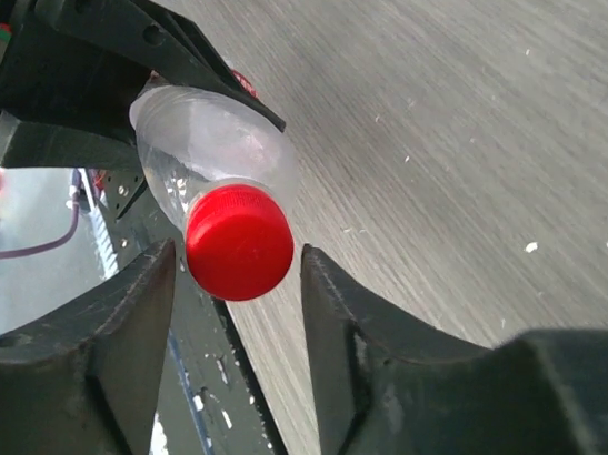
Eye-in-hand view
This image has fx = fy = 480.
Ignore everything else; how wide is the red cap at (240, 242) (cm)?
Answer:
3.0 cm.
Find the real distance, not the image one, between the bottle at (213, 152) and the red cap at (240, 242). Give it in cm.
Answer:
5.7 cm.
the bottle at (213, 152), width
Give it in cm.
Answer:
6.0 cm.
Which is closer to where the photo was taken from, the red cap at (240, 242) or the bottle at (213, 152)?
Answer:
The red cap.
